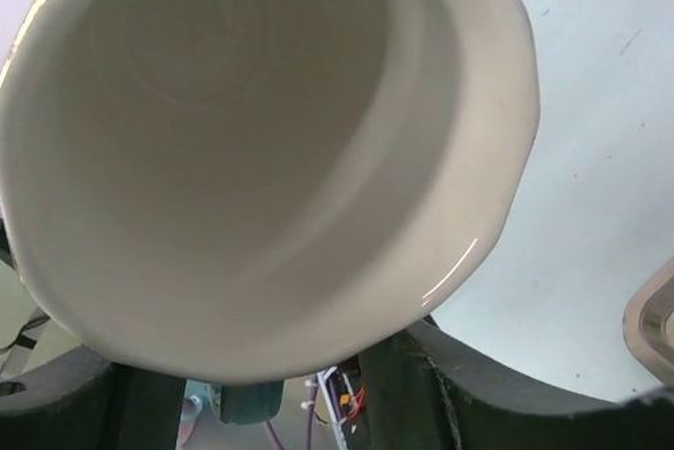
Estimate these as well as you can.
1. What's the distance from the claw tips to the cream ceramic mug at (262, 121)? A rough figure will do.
About 5 centimetres from the cream ceramic mug at (262, 121).
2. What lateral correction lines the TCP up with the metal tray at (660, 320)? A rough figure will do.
Something like 26 centimetres to the right.
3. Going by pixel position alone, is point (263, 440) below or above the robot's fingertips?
In the photo, point (263, 440) is below the robot's fingertips.
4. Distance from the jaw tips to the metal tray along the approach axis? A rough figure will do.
Estimated 9 centimetres.
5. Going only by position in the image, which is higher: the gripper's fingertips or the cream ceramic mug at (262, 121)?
In the image, the cream ceramic mug at (262, 121) appears higher than the gripper's fingertips.
